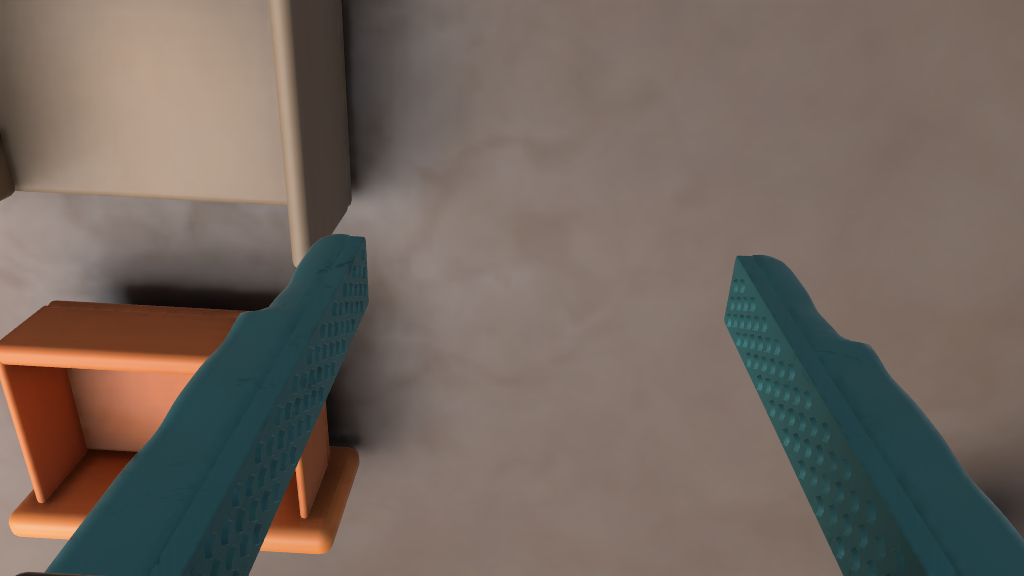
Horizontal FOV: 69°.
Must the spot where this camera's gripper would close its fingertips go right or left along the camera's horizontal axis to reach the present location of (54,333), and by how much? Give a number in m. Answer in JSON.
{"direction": "left", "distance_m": 0.170}

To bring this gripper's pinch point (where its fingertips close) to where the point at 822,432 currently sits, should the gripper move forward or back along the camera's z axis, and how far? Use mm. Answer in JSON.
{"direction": "back", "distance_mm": 56}

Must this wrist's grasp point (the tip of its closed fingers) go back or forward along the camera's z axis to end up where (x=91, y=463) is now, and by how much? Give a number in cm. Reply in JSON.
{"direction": "forward", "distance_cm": 14.1}

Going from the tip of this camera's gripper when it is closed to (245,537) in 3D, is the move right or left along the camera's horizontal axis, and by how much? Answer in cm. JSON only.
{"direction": "left", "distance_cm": 4.3}

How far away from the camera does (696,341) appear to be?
308 millimetres

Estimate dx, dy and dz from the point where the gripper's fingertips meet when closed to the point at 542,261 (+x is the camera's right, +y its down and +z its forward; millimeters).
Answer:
(4, -8, 126)

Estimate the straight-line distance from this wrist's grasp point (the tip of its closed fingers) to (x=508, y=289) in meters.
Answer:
0.132

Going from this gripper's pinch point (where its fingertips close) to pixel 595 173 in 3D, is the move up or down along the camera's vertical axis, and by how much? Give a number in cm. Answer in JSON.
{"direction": "up", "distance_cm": 4.1}

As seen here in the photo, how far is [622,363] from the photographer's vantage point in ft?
1.028

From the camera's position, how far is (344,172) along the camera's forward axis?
0.861 feet

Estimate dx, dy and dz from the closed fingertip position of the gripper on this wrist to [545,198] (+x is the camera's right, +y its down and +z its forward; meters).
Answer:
(0.005, -0.032, 0.114)

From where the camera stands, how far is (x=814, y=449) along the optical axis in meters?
0.115

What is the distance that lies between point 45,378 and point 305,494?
10.8 cm

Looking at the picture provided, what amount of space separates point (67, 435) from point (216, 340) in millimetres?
89

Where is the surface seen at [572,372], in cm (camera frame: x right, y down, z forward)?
(2.6, 3.6, 31.6)

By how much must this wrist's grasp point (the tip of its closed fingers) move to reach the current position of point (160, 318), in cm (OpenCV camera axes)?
(-13.9, 1.3, 10.9)

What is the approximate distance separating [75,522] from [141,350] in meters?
0.080

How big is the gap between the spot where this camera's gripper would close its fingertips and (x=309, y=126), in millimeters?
95

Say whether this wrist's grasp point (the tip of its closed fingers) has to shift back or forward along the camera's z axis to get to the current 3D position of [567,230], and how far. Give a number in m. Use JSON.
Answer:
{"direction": "forward", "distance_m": 0.120}

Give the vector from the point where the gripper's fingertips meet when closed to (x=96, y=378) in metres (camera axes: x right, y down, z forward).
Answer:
(-0.174, 0.038, 0.129)
